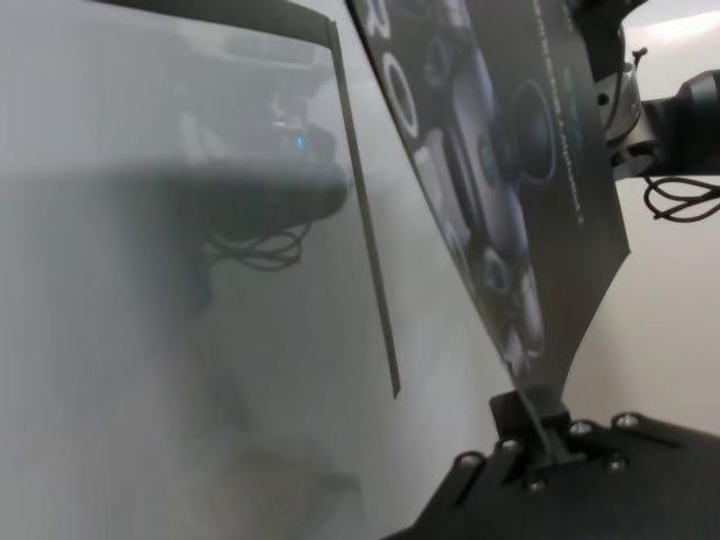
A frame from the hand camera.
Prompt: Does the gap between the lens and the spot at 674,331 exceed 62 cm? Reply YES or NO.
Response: YES

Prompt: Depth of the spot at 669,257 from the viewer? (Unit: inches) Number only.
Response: 49.2

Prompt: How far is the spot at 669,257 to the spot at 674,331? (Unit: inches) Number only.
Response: 5.3

